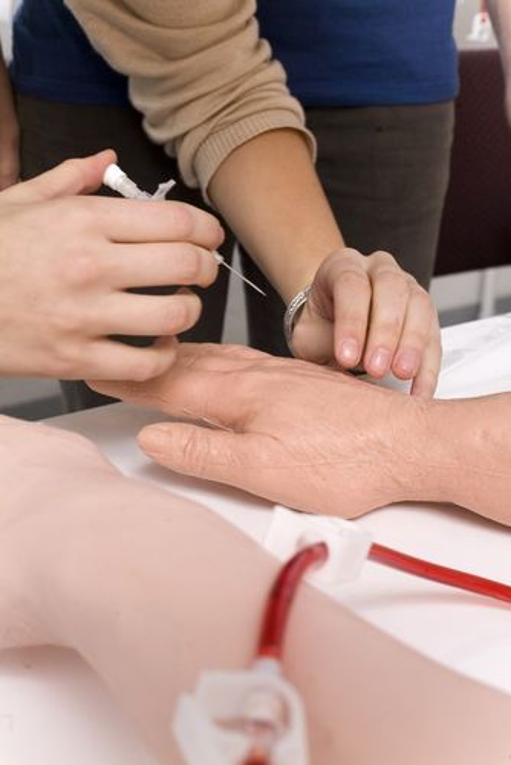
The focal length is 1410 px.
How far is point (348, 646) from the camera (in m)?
0.595
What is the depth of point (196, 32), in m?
0.965
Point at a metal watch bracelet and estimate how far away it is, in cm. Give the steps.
Pixel: (294, 314)
Edges: (291, 352), (306, 286)
Size in pixels = √((306 - 291)² + (352 - 286)²) = 68 px
True size ≈ 4.5 cm
Depth = focal length × true size / size in pixels = 1410 × 4.5 / 68 = 93.3 cm
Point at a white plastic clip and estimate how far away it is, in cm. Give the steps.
Pixel: (325, 531)
Edges: (271, 525), (364, 560)
Size in pixels = √((364 - 271)² + (560 - 525)²) = 99 px
True size ≈ 4.3 cm
Depth = focal length × true size / size in pixels = 1410 × 4.3 / 99 = 61.2 cm
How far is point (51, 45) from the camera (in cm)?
107.0
